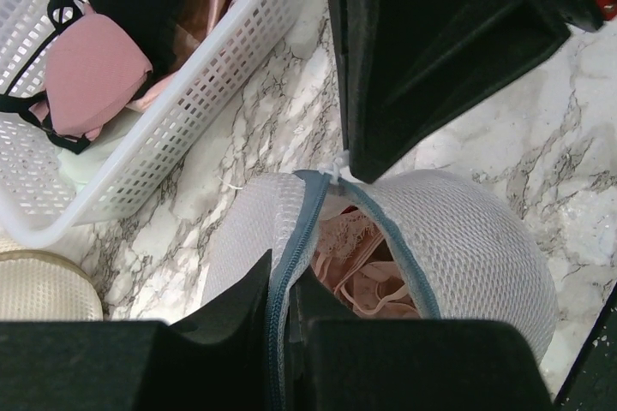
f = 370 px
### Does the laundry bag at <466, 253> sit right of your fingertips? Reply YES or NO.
YES.

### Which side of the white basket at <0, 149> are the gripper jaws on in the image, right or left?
right

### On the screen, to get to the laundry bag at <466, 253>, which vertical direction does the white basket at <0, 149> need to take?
down

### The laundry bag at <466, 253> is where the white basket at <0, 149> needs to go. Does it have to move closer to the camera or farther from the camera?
closer

